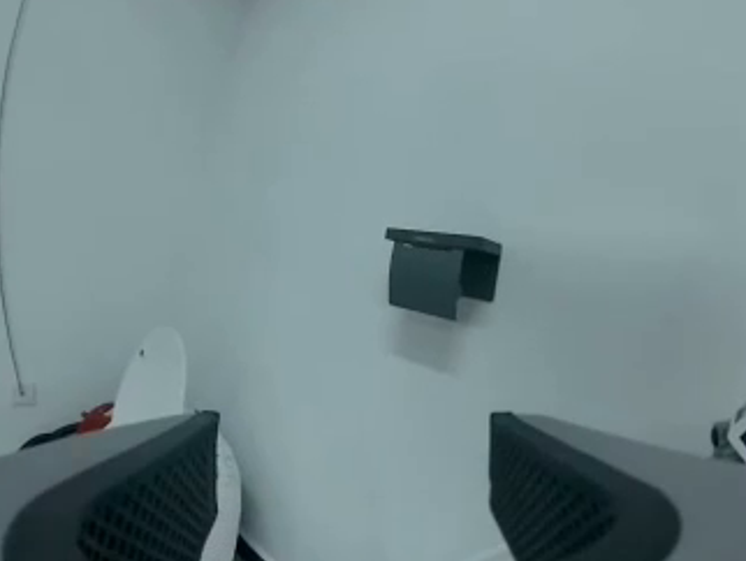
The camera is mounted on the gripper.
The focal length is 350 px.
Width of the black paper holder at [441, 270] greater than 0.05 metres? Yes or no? yes
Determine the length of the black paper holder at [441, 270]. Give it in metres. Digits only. 0.185
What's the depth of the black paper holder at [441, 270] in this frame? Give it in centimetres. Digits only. 52.9
